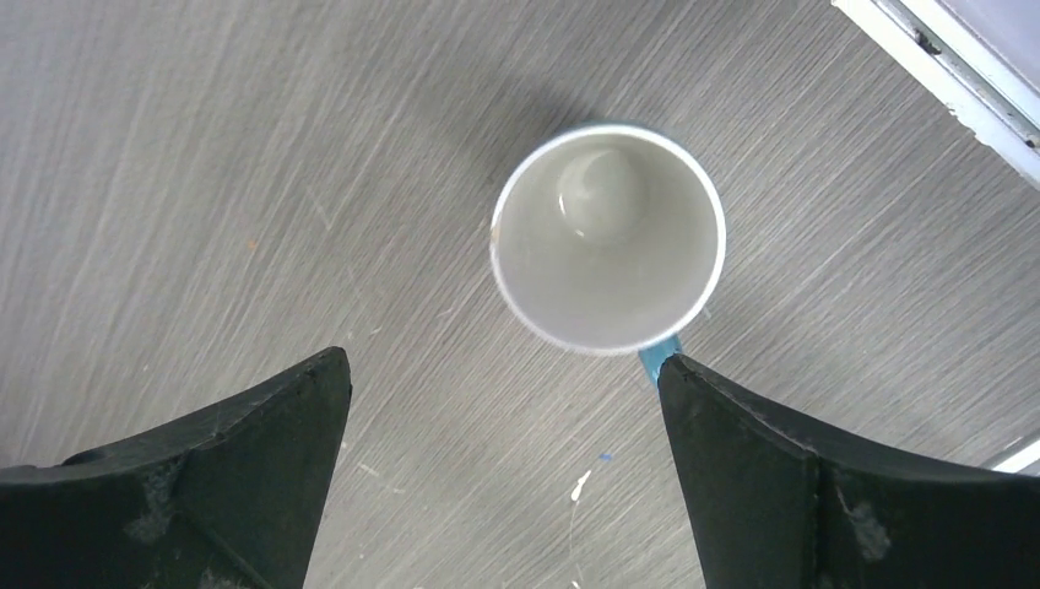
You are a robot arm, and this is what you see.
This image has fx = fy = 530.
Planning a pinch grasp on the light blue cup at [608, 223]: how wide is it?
Close to 81 millimeters.
